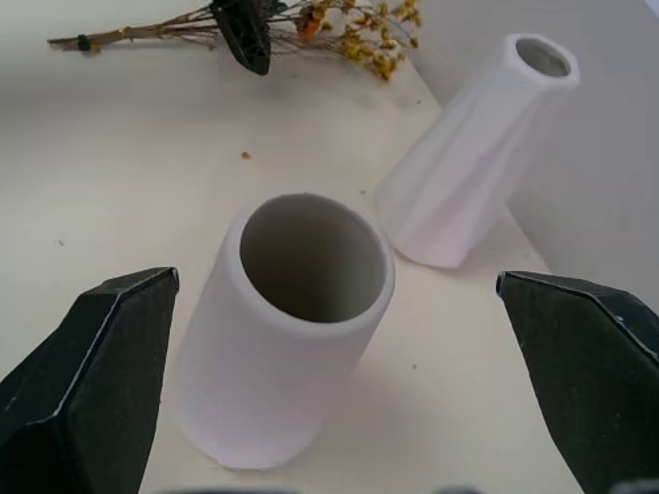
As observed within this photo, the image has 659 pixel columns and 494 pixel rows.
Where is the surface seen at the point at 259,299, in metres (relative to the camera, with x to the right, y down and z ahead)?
(-0.022, 0.016, 0.165)

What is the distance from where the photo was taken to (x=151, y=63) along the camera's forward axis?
38.7 centimetres

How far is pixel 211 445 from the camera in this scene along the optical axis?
251 millimetres

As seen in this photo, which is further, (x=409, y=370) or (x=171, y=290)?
(x=409, y=370)

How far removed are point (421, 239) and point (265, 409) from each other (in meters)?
0.172

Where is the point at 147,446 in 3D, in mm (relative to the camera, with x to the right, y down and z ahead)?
(-29, 32, 83)

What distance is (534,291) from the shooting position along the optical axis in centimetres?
9.4

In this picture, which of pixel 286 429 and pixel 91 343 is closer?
pixel 91 343

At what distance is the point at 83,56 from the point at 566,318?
0.387 metres

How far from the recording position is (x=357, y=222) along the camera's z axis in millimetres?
193

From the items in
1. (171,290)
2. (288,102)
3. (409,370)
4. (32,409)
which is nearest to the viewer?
(32,409)

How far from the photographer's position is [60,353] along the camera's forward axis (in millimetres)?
64

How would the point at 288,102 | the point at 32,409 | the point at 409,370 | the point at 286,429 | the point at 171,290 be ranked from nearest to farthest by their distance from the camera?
the point at 32,409
the point at 171,290
the point at 286,429
the point at 409,370
the point at 288,102

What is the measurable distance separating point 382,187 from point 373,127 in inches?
3.25

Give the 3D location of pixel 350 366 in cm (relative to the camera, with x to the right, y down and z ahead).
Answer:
(0.8, 4.5, 20.0)

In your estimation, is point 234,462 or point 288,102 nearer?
point 234,462

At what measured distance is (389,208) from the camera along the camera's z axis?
1.159 ft

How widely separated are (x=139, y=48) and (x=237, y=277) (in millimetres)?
302

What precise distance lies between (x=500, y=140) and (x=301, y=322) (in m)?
0.174

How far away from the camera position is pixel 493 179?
0.302m

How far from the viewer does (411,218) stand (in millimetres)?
338

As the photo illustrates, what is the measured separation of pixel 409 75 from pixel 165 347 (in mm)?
427

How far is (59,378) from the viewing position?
0.060 m
